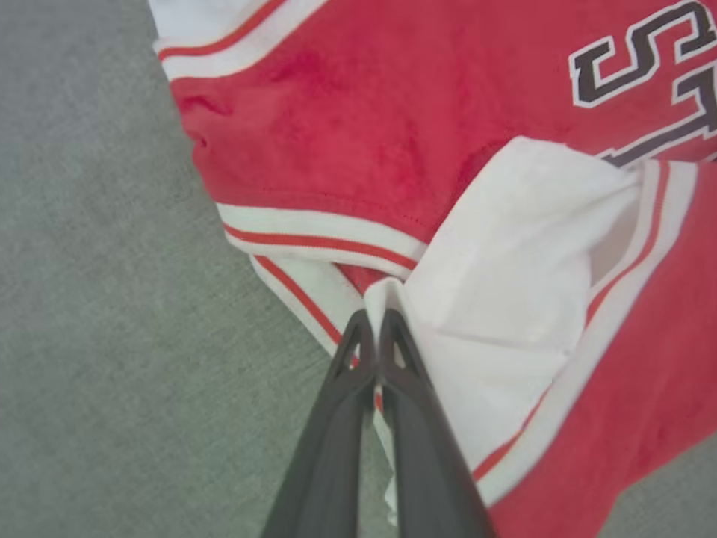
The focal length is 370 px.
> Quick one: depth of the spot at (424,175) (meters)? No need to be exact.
0.15 meters
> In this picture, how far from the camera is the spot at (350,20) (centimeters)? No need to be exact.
14 centimeters
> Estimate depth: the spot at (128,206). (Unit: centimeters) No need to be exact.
18 centimeters
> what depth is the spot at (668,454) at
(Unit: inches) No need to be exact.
6 inches
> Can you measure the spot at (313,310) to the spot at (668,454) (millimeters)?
160 millimeters
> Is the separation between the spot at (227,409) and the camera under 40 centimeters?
yep
